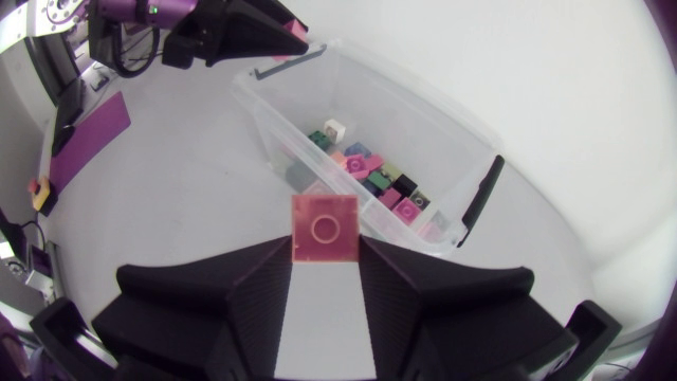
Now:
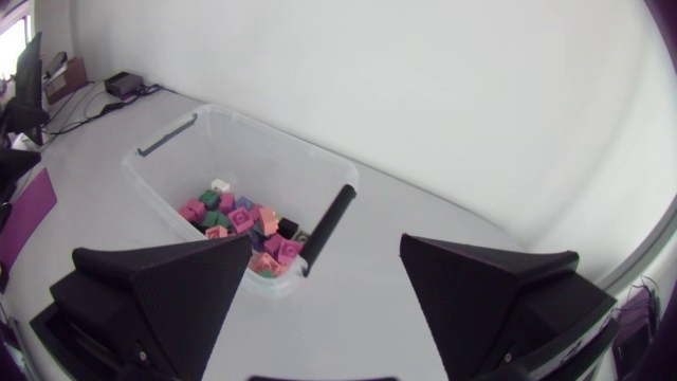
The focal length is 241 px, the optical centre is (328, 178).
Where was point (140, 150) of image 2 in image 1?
[257, 71]
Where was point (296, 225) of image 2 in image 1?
[415, 186]
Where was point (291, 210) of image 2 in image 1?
[412, 167]
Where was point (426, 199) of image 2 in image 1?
[526, 190]
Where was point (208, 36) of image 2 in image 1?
out of view
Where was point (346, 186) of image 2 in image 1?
[498, 157]
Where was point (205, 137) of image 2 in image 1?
[329, 71]
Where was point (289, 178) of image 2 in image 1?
[423, 133]
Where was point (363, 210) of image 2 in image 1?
hidden
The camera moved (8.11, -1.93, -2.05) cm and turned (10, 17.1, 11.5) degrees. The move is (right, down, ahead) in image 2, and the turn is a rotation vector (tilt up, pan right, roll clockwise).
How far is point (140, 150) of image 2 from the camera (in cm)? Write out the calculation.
Same point in image 1: (257, 71)
Lens distortion: too large to triangulate
Estimated depth ≈ 26.3 cm
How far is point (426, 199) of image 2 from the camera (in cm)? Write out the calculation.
Same point in image 1: (526, 190)
Lens distortion: too large to triangulate
Estimated depth ≈ 54.4 cm
